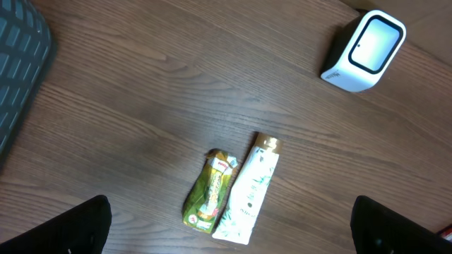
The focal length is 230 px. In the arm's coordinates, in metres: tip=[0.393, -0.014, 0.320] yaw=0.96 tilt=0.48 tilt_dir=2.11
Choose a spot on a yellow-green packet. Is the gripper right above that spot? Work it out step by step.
Yellow-green packet: at (205, 200)
Going straight down, the gripper lands at: (188, 143)
Gap right in the image: about 0.026 m
Gap up in the image: about -0.091 m
Image right, in the arm's axes = (cos(yaw), sin(yaw)) = (cos(0.96), sin(0.96)) = (0.574, 0.819)
Image up, in the arm's axes = (-sin(yaw), cos(yaw)) = (-0.819, 0.574)
Move = gap right * image right + gap up * image up = 0.026 * (0.574, 0.819) + (-0.091) * (-0.819, 0.574) = (0.089, -0.031) m
New position = tip + move = (0.393, -0.014) + (0.089, -0.031) = (0.482, -0.045) m
Distance to move = sqrt(0.089^2 + (-0.031)^2) = 0.094 m
Lined up (within 0.02 m)? 0.094 >= 0.02, so no
